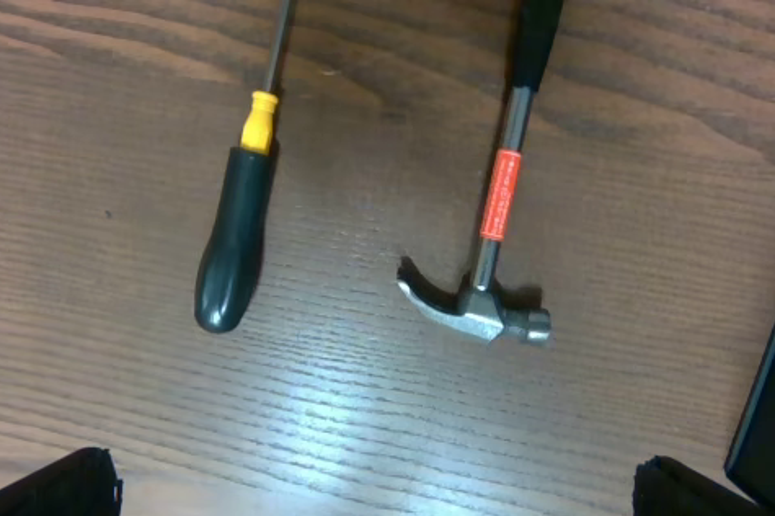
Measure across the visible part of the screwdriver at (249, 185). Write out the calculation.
Actual span ≈ 12.5 cm
Edge pixels: (213, 332), (286, 39)
Span in the image = √((286 - 213)² + (332 - 39)²) = 302 px
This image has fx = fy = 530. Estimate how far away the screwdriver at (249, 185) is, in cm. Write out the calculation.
Depth = focal length × actual span / span in the image = 530 × 12.5 / 302 = 21.9 cm
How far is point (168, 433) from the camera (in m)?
0.249
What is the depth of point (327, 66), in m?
0.218
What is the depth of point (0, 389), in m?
0.248
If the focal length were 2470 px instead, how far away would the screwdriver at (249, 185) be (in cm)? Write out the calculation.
Depth = focal length × actual span / span in the image = 2470 × 12.5 / 302 = 102.2 cm
